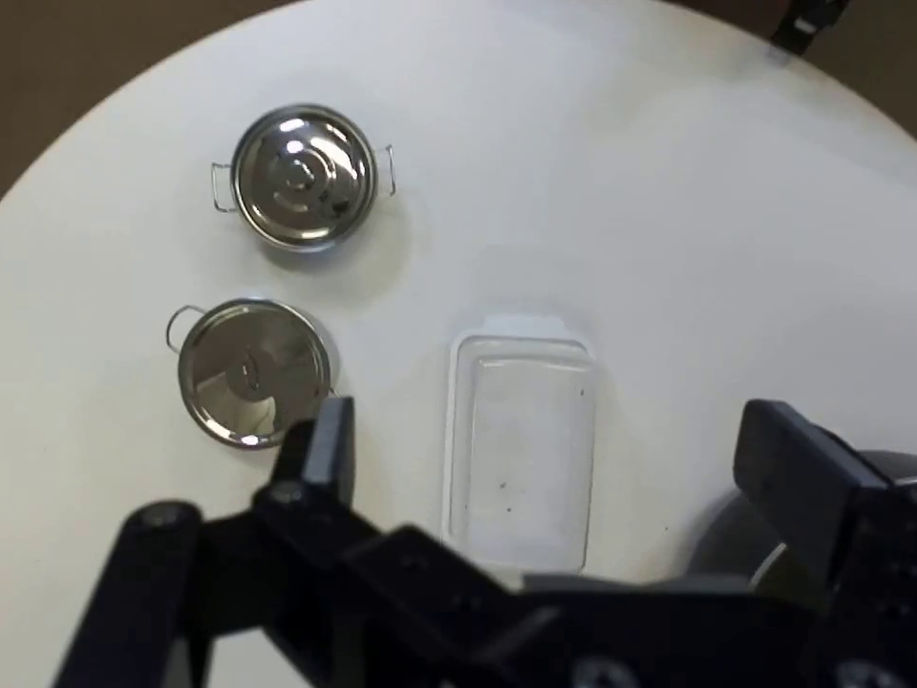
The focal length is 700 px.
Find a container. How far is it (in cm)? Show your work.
Pixel: (530, 460)
Edges: (512, 568), (526, 337)
Size in the image = √((526 − 512)² + (568 − 337)²) = 231 px
Physical size ≈ 17.3 cm
Distance from the camera = focal length × physical size ÷ size in the image = 700 × 17.3 ÷ 231 = 52.4 cm
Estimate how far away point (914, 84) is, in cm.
123.9
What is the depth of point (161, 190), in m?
0.533
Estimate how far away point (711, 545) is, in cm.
49.4
